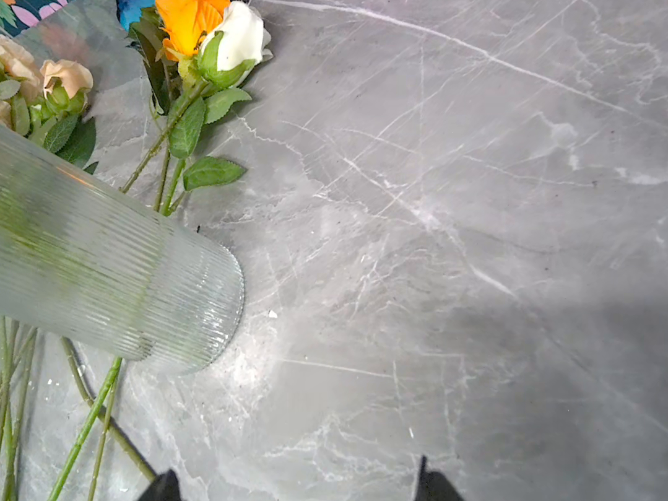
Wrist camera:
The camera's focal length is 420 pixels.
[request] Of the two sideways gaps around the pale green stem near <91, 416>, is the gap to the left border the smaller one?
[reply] yes
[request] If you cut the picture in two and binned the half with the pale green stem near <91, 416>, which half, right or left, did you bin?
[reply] left
